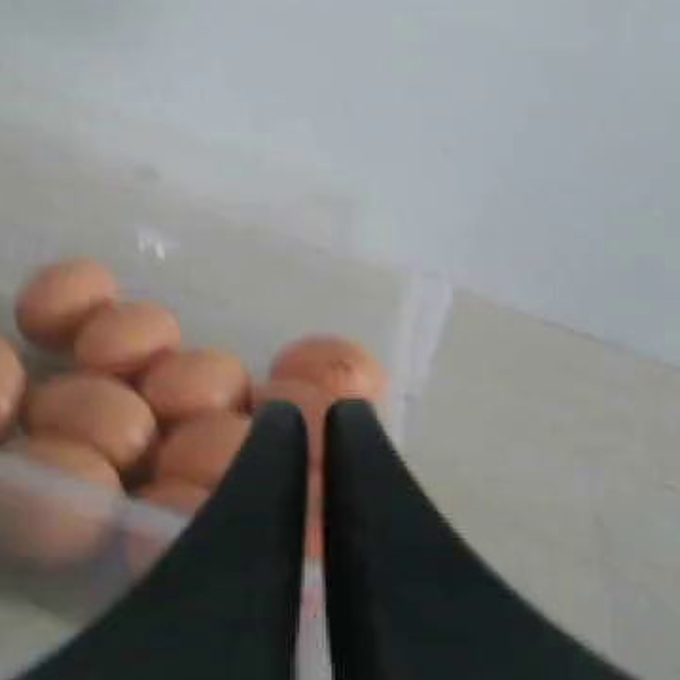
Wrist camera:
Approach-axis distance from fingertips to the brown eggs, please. 28.7 cm
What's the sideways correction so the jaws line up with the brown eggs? left: 9.2 cm
